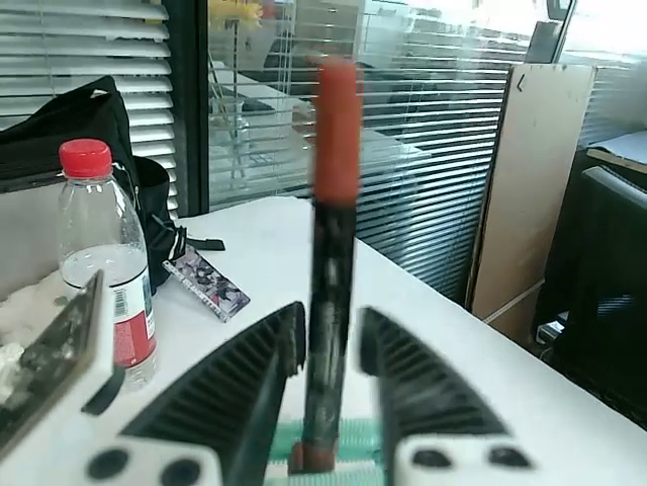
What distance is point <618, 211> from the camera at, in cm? 50.2
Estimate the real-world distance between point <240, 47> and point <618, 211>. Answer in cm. 54.9
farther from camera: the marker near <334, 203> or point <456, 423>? marker near <334, 203>
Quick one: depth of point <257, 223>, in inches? 27.2
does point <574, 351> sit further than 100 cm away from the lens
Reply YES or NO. NO
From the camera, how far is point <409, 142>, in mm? 1009
